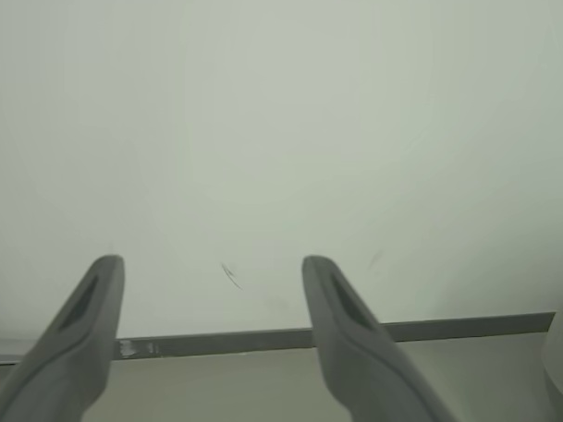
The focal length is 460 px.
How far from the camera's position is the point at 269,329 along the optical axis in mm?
847

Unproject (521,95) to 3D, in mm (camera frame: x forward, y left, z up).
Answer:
(747, -372, 180)

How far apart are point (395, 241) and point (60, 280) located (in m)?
0.580

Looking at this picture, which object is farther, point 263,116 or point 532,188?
point 532,188

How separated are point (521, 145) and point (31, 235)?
2.666 feet

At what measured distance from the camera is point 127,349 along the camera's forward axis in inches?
31.87

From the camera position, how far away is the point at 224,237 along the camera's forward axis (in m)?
0.756

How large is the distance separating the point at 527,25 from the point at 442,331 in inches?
21.81

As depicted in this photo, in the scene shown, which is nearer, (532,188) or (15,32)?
(15,32)

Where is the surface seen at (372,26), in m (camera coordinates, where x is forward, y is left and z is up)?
(0.661, -0.128, 0.264)

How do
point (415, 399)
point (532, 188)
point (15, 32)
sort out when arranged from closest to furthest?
point (415, 399)
point (15, 32)
point (532, 188)

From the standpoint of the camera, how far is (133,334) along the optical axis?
2.617 ft

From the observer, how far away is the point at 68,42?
0.596 m

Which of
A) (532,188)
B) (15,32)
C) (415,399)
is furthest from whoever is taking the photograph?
(532,188)

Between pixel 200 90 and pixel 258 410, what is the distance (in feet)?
1.687

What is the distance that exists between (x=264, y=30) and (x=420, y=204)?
15.26 inches

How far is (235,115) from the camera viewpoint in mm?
678

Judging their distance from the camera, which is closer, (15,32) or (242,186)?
(15,32)

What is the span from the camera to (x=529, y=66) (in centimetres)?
72.7

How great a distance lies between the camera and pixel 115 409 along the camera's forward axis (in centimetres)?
70.8

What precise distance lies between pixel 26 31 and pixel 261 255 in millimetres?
497

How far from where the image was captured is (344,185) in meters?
0.757

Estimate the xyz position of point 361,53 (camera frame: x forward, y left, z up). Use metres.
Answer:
(0.674, -0.116, 0.230)
